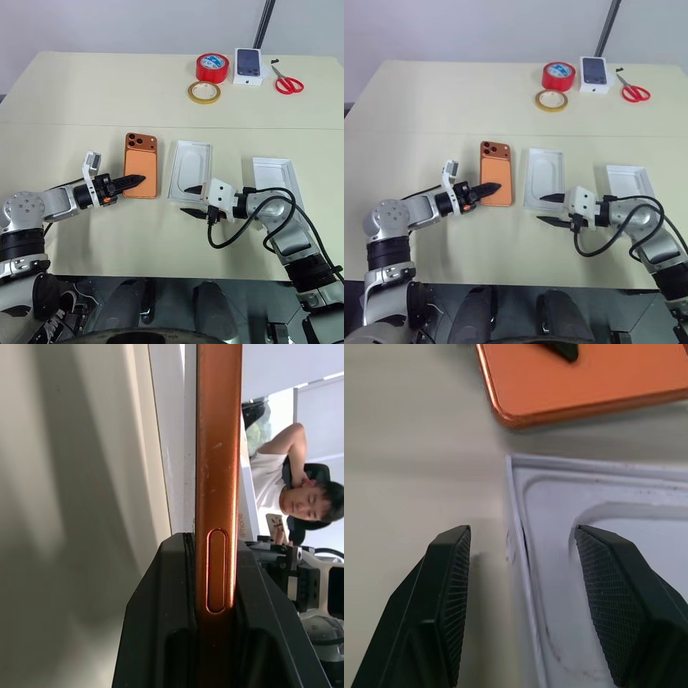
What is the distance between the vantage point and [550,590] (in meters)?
0.10

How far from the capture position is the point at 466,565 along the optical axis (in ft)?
0.29

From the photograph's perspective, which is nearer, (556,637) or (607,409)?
(556,637)

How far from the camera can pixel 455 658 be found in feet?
0.23

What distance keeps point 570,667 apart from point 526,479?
0.07 m

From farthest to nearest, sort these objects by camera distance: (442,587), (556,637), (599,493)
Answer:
(599,493), (556,637), (442,587)

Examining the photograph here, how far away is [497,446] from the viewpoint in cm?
14.3

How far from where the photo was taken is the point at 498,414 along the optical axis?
0.402 ft

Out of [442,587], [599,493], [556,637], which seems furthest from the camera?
[599,493]

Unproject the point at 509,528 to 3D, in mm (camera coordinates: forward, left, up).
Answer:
(109, 3, -5)

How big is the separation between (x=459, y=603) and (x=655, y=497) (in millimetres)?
103

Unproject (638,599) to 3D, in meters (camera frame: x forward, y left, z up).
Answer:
(0.063, -0.027, -0.018)

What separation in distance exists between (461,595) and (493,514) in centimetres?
4.8

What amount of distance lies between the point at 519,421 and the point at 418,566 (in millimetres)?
79

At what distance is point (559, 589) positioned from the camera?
10.0 cm

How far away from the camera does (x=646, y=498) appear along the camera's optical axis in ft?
0.43

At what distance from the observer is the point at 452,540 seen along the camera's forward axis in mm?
79

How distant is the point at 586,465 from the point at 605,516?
24 millimetres

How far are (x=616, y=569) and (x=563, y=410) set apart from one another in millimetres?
83

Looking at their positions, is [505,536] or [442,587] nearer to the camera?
[442,587]

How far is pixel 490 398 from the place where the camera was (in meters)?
0.13

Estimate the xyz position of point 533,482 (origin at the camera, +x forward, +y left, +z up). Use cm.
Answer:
(11.9, -0.7, 1.4)

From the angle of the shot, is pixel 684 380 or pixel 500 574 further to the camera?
pixel 684 380
